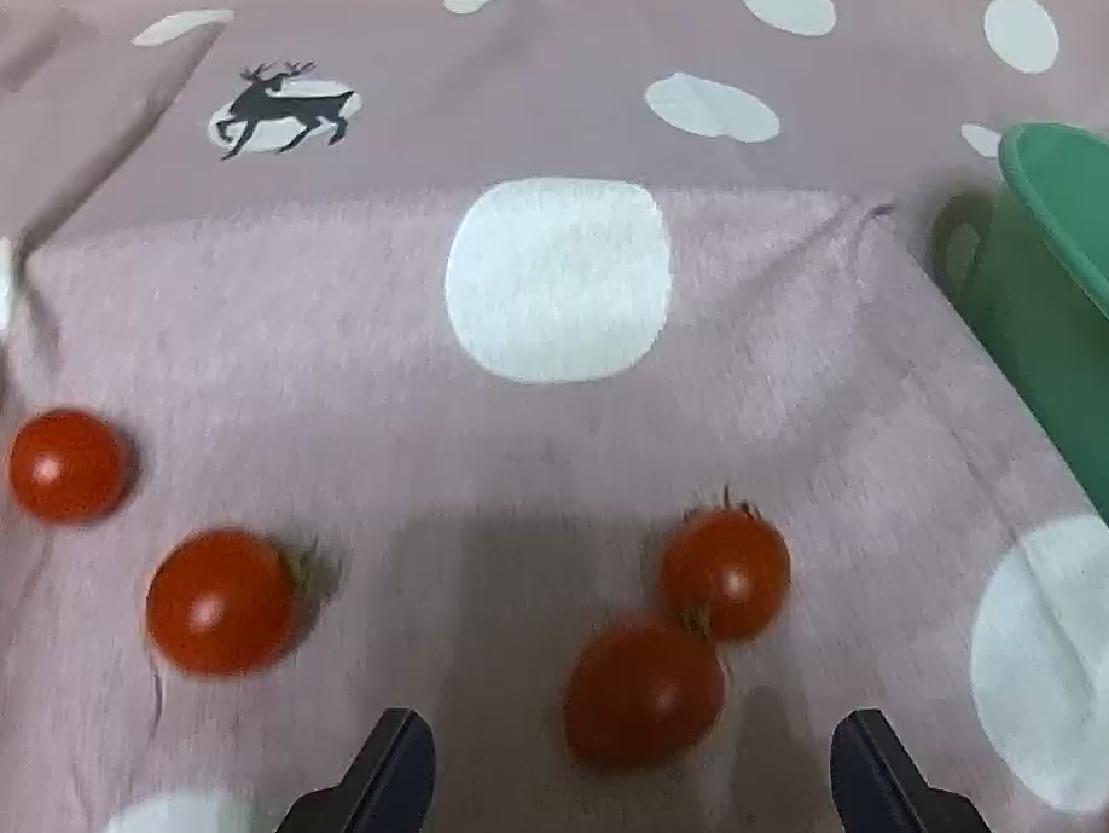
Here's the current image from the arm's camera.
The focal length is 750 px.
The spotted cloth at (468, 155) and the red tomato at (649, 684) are 21.7 centimeters apart.
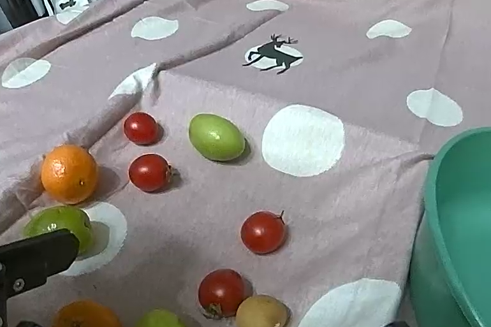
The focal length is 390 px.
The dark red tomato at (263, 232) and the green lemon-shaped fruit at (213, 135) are 10.2 centimeters apart.
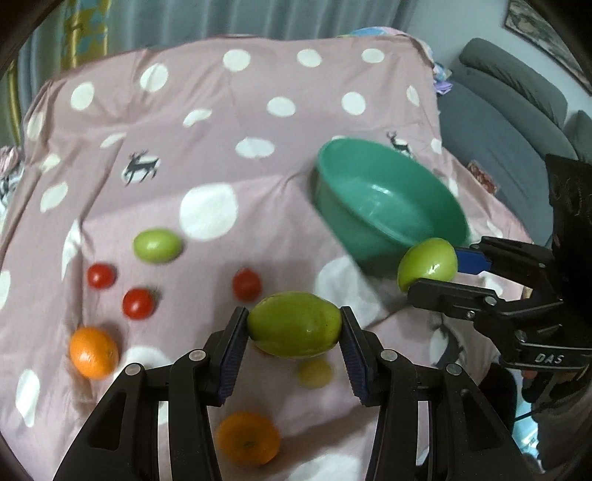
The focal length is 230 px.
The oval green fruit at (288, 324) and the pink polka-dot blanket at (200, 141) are 37.9 centimeters apart.
